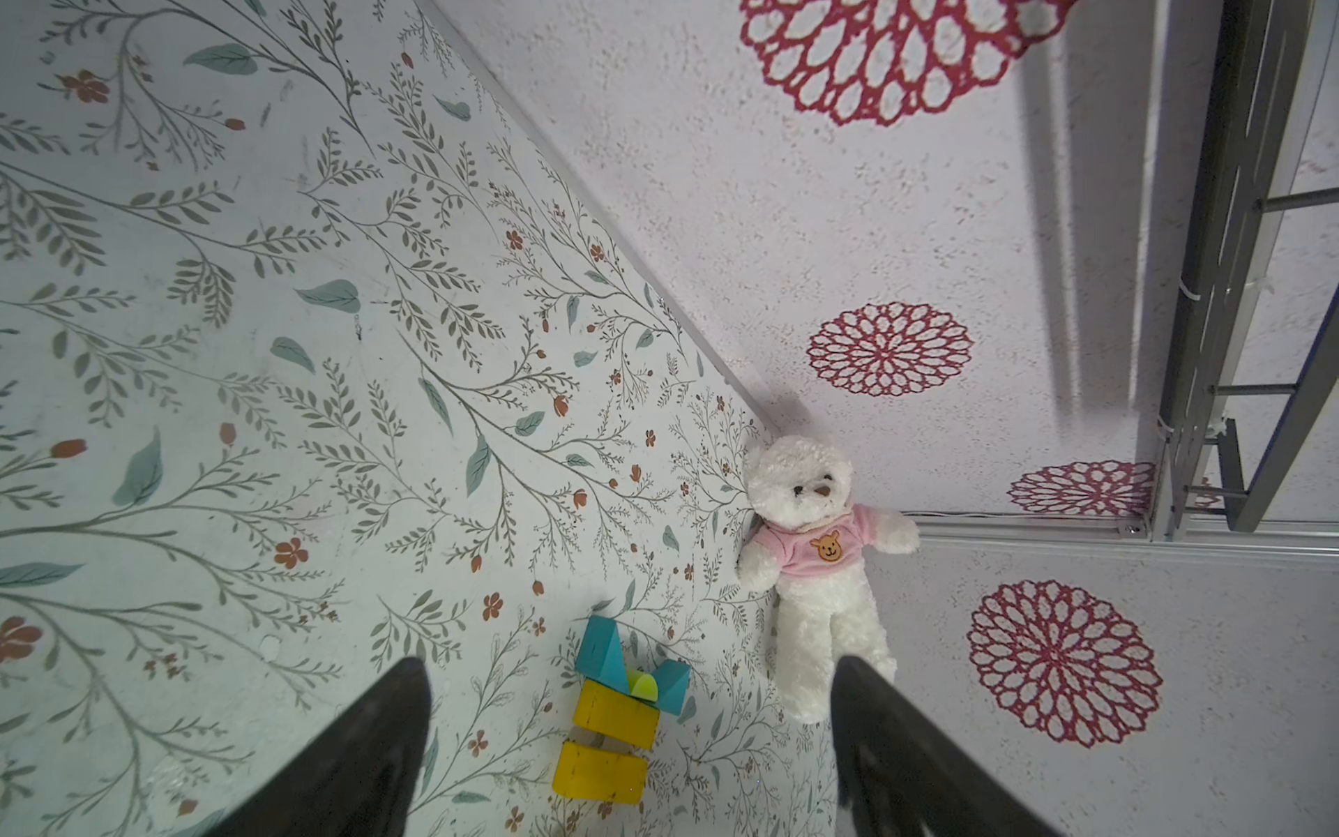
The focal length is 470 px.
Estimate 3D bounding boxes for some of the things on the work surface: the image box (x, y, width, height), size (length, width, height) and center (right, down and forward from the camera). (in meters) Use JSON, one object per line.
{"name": "yellow block", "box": [552, 741, 96, 63], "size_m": [0.088, 0.032, 0.017], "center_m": [-0.053, 0.265, 0.372]}
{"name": "yellow block", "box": [574, 679, 86, 70], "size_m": [0.081, 0.029, 0.023], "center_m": [-0.045, 0.229, 0.385]}

